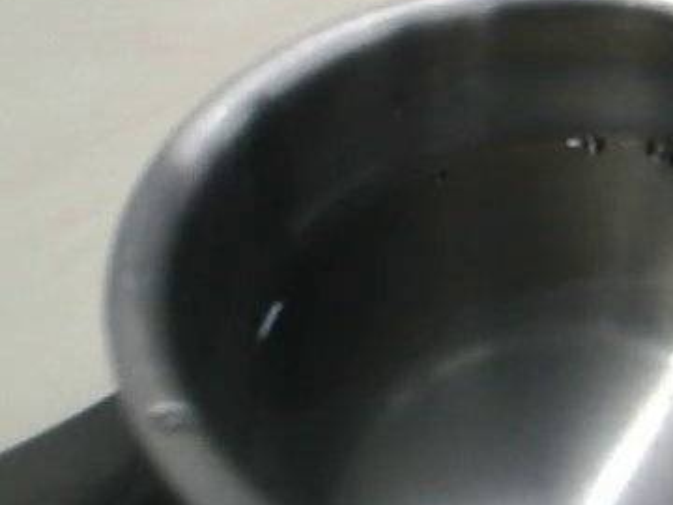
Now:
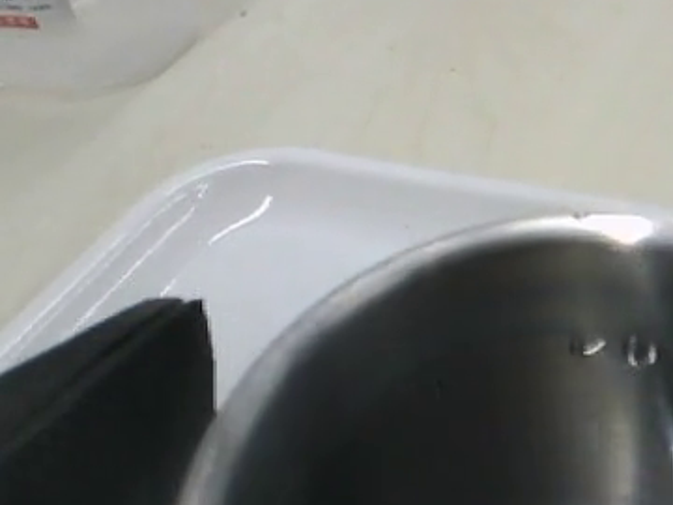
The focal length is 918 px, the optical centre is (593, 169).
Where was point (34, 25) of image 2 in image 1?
out of view
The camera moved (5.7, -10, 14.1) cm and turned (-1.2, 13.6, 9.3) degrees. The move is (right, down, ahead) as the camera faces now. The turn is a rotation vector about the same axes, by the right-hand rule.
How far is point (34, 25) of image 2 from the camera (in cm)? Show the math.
In image 1: out of view, so can't triangulate
Estimated depth ≈ 26.9 cm
